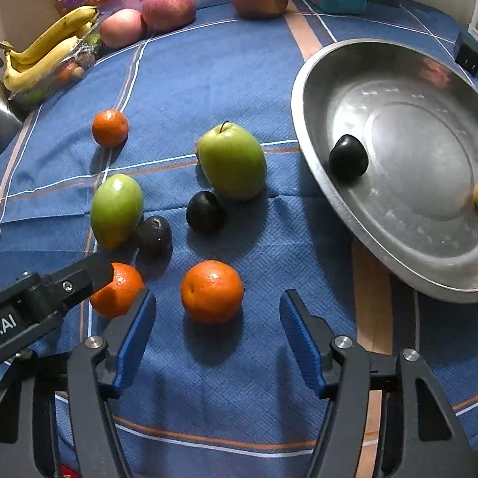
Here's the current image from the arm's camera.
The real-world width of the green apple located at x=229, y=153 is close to 0.038 meters.
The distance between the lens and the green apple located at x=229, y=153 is 0.135 meters.
